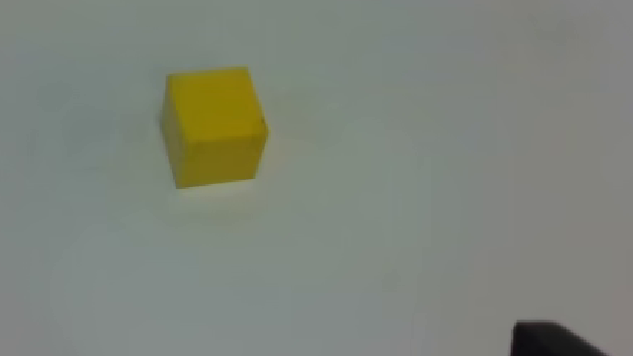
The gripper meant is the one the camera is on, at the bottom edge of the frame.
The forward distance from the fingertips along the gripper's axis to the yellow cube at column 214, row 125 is 9 inches.
